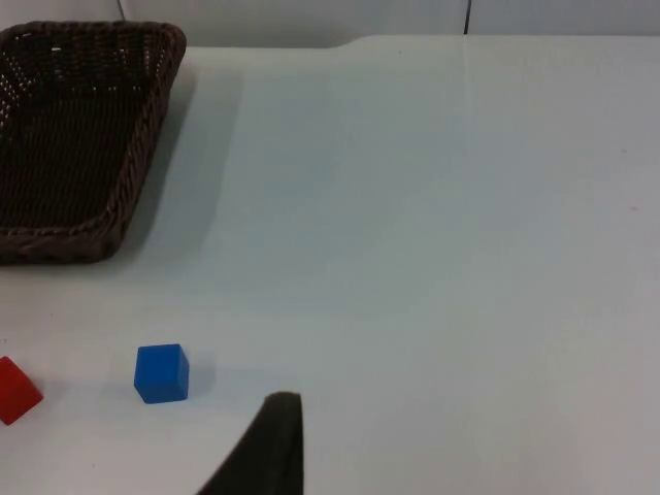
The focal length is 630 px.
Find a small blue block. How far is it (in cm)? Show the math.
Location: (161, 372)
Edges: (161, 344), (161, 402)
Size in the image = 402 − 344 = 58 px
True size ≈ 3.9 cm
Distance = focal length × true size / size in the image = 630 × 3.9 / 58 = 42.4 cm
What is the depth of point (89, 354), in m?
0.462
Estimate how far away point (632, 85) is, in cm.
64.6
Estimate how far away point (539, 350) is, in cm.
44.8
